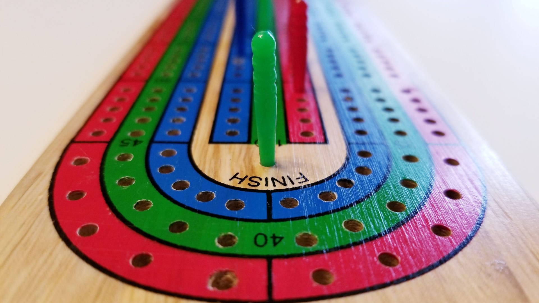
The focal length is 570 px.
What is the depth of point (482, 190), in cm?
14.0
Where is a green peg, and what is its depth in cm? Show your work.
Location: (264, 94)
Edges: (262, 31), (268, 165)
Apparent size = √((268 - 262)² + (165 - 31)²) = 134 px
Actual size ≈ 3.1 cm
Distance from the camera = focal length · actual size / apparent size = 570 · 3.1 / 134 = 13.2 cm
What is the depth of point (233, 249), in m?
0.123
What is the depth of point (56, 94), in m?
0.168
